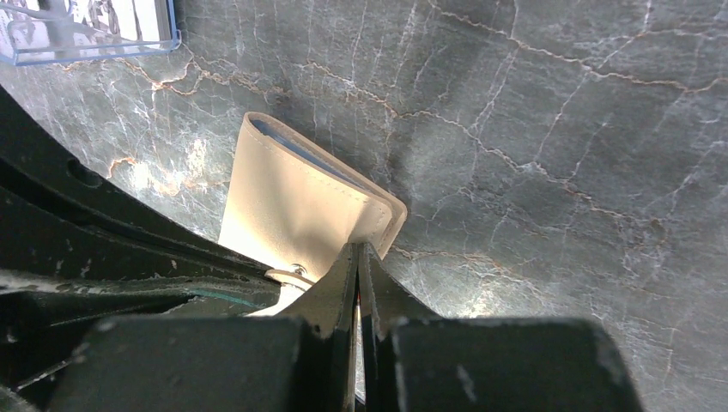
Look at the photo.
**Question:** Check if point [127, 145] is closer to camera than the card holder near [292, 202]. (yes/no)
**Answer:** no

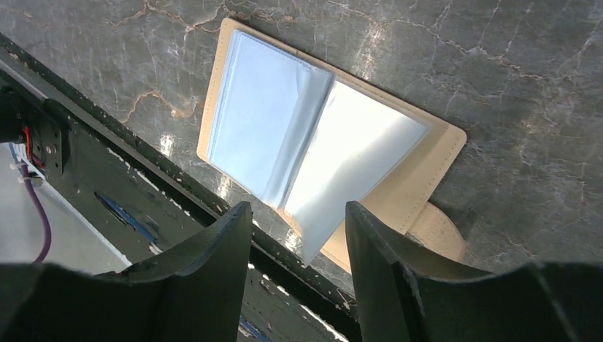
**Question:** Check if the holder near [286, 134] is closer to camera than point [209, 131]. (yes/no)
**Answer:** yes

